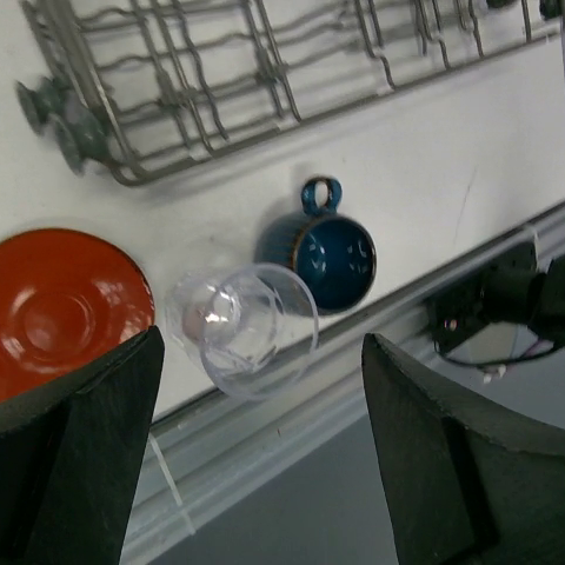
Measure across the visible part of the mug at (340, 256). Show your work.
True size ~ 8.2 cm
Edges: (292, 215), (371, 283)
Apparent size = sqrt((371 - 292)**2 + (283 - 215)**2) = 104 px
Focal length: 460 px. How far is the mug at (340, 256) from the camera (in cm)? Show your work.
Depth = focal length * true size / apparent size = 460 * 8.2 / 104 = 36.3 cm
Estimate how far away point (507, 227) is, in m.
0.561
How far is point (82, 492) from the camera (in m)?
0.091
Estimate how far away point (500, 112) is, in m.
0.532
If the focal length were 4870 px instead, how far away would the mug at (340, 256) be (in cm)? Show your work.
Depth = focal length * true size / apparent size = 4870 * 8.2 / 104 = 384.0 cm
